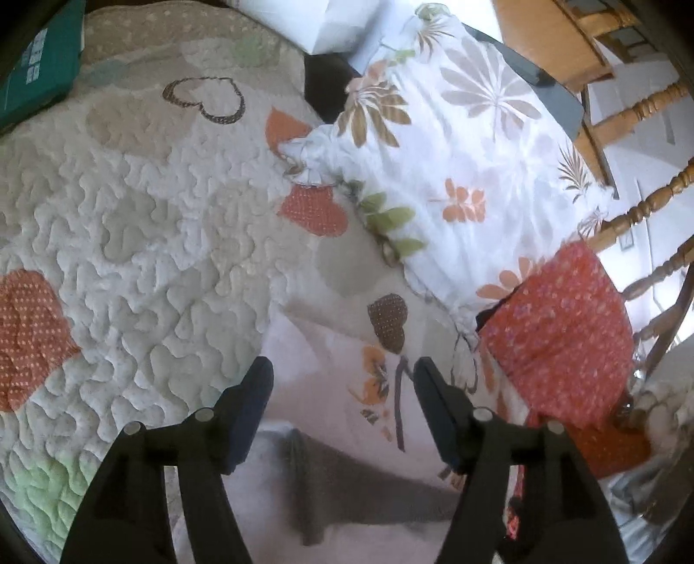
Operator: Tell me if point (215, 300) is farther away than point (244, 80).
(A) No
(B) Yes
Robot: A
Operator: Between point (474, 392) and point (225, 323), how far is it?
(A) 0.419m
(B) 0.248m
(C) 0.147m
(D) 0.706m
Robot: A
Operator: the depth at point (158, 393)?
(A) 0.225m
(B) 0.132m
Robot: B
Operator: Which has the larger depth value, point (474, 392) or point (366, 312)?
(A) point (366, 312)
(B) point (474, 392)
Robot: B
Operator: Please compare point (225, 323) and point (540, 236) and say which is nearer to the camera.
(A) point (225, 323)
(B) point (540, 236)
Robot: A
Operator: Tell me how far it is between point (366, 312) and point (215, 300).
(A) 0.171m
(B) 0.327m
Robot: A
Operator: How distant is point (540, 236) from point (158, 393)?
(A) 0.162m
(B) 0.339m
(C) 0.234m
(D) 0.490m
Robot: D
